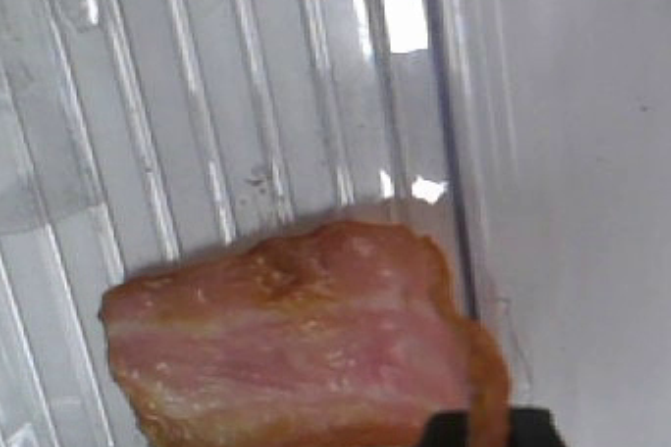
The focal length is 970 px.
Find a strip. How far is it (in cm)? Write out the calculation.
Location: (281, 349)
Edges: (115, 378), (463, 317)
Size in the image = √((463 − 115)² + (378 − 317)²) = 353 px
True size ≈ 6.5 cm
Distance from the camera = focal length × true size ÷ size in the image = 970 × 6.5 ÷ 353 = 17.9 cm
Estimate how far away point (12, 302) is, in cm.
18.0
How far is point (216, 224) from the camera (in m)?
0.172
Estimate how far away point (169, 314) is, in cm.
17.3
